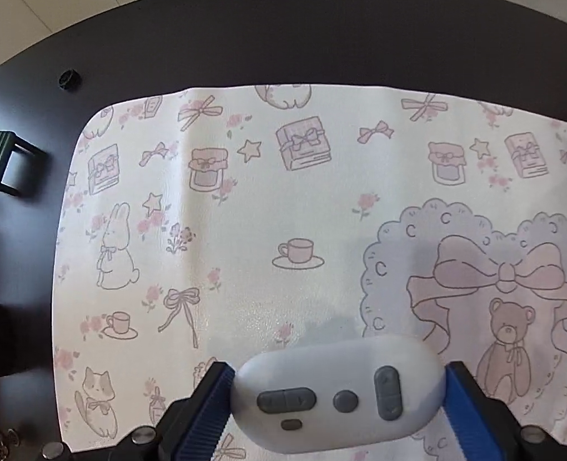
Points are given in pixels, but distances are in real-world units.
The distance from the spot at (x=210, y=259) to the spot at (x=452, y=19) is 327 mm.
The range from the camera to the spot at (x=232, y=116) is 272 mm.
From the lens, the spot at (x=406, y=35) is about 272 mm away.
Taking depth into account, the spot at (x=406, y=35) and the spot at (x=369, y=320) are 260 mm apart.
Along the camera's viewing axis, the spot at (x=343, y=413) is 95 mm out.
